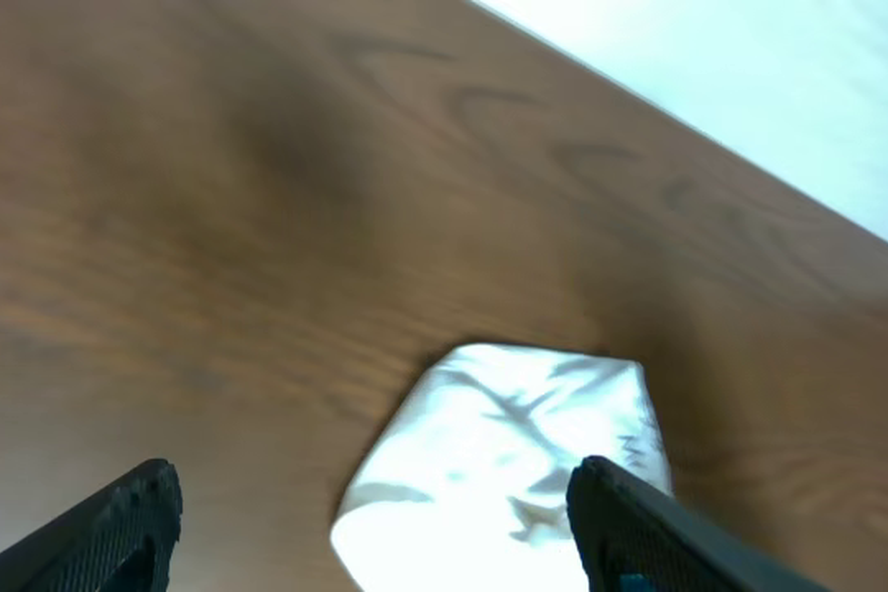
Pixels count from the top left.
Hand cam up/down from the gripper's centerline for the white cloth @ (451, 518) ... down
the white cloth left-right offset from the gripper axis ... right: 4.1 centimetres
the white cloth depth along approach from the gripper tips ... 13.5 centimetres
